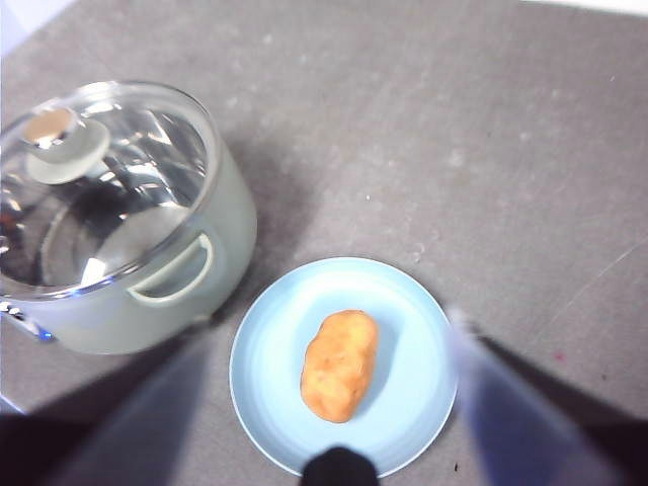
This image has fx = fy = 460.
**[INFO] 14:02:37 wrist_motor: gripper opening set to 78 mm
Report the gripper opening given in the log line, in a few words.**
78 mm

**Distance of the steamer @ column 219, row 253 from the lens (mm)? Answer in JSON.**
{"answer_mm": 399}

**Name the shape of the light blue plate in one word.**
round

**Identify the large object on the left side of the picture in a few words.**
a cooking pot

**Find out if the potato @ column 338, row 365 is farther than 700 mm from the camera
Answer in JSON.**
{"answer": false}

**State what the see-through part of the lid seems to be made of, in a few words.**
clear glass

